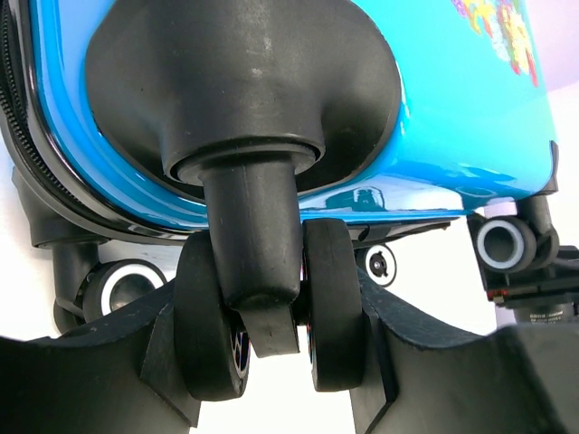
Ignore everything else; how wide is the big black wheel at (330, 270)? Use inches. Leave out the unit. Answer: 0.5
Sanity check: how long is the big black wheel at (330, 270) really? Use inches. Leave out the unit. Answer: 1.8
